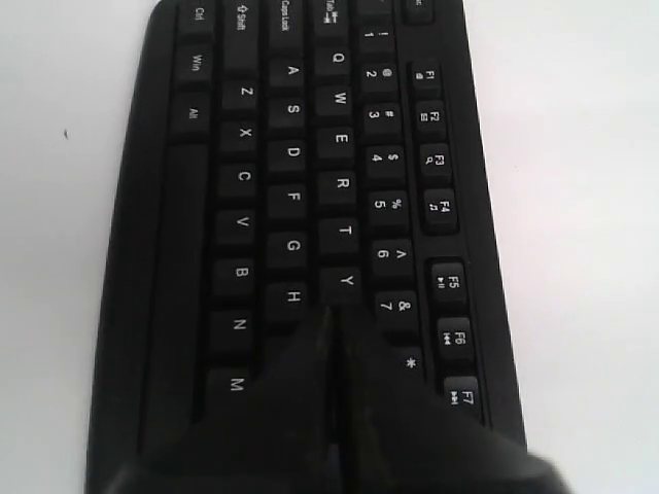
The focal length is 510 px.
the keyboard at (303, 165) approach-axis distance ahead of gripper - 9 cm.
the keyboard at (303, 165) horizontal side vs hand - Left.
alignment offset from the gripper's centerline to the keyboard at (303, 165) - Left 1 cm; up 3 cm.
